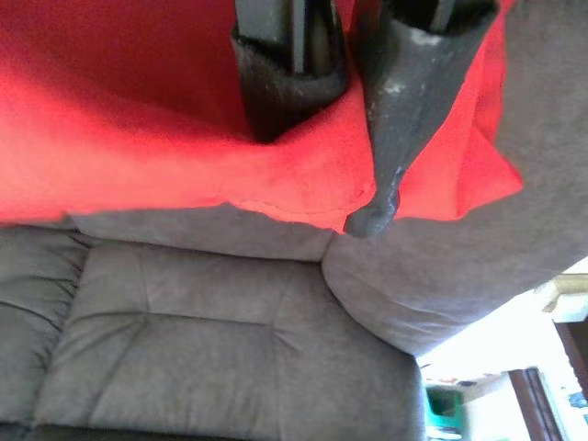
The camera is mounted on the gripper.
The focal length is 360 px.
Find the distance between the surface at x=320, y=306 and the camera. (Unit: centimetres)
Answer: Approximately 68.5 centimetres.
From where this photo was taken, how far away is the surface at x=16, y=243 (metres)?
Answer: Approximately 0.672 metres.
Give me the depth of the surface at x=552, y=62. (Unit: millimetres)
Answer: Approximately 283 millimetres.
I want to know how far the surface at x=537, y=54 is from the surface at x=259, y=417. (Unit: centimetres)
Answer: Approximately 64.2 centimetres.
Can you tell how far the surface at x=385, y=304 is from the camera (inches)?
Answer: Approximately 23.9 inches.
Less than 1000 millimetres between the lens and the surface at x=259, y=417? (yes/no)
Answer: Yes.
